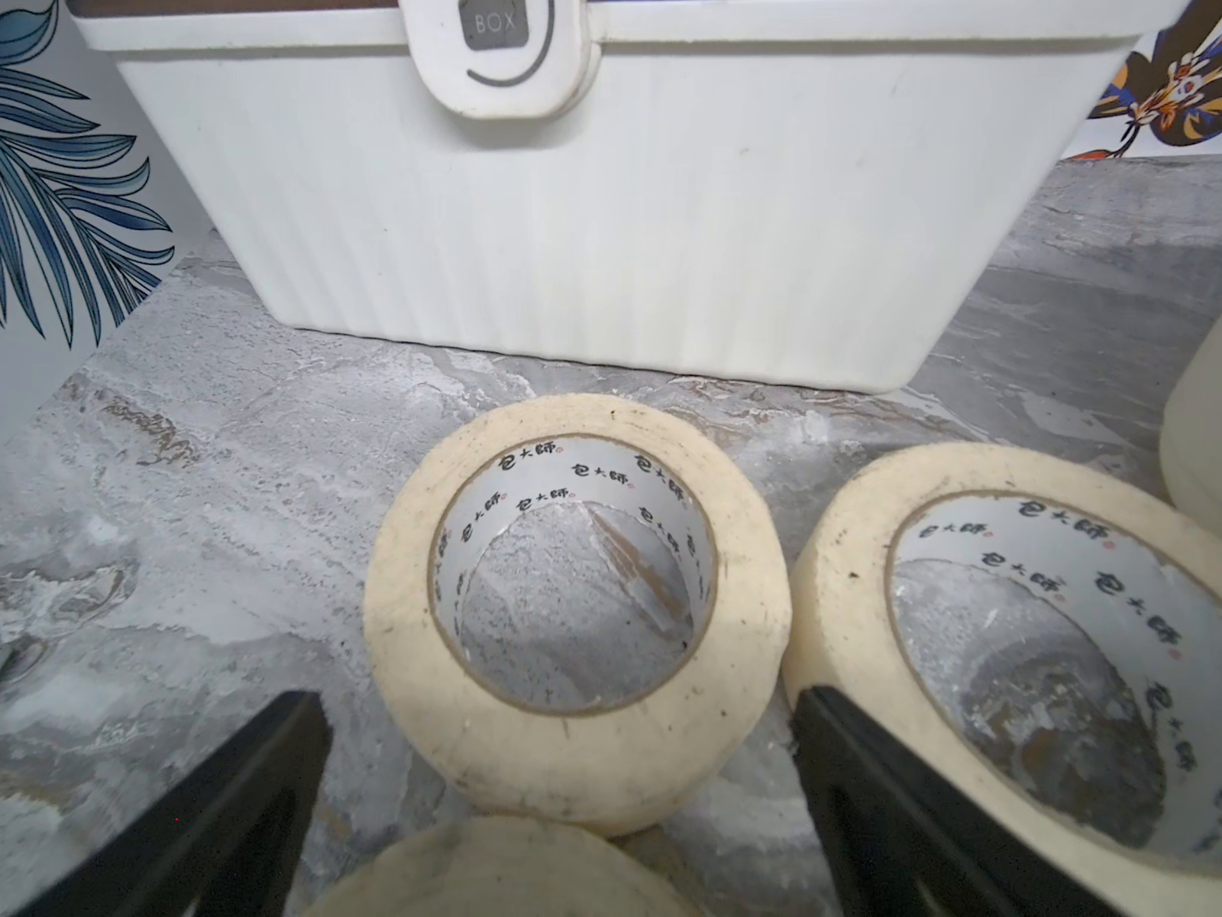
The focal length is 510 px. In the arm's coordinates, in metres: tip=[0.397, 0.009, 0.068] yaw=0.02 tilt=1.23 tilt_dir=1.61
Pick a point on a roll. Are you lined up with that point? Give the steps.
Roll: at (602, 769)
Going straight down, the gripper lands at: (564, 755)
Offset right in the image: about 0.008 m
Offset up in the image: about -0.003 m
Image right, in the arm's axes = (cos(yaw), sin(yaw)) = (cos(0.02), sin(0.02)) = (1.000, 0.020)
Image up, in the arm's axes = (-sin(yaw), cos(yaw)) = (-0.020, 1.000)
Move = offset right * image right + offset up * image up = 0.008 * (1.000, 0.020) + (-0.003) * (-0.020, 1.000) = (0.008, -0.003) m
Goal = tip + move = (0.397, 0.009) + (0.008, -0.003) = (0.405, 0.006) m
Distance to move = sqrt(0.008^2 + (-0.003)^2) = 0.009 m
Lined up (within 0.02 m)? 0.009 < 0.02, so yes
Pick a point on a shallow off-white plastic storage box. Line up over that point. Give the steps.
Shallow off-white plastic storage box: at (684, 186)
Going straight down, the gripper lands at: (564, 755)
Offset right in the image: about 0.042 m
Offset up in the image: about 0.136 m
Image right, in the arm's axes = (cos(yaw), sin(yaw)) = (cos(0.02), sin(0.02)) = (1.000, 0.020)
Image up, in the arm's axes = (-sin(yaw), cos(yaw)) = (-0.020, 1.000)
Move = offset right * image right + offset up * image up = 0.042 * (1.000, 0.020) + 0.136 * (-0.020, 1.000) = (0.039, 0.137) m
Goal = tip + move = (0.397, 0.009) + (0.039, 0.137) = (0.436, 0.146) m
Distance to move = sqrt(0.039^2 + 0.137^2) = 0.142 m
Lined up before moving (within 0.02 m)? 0.142 >= 0.02, so no
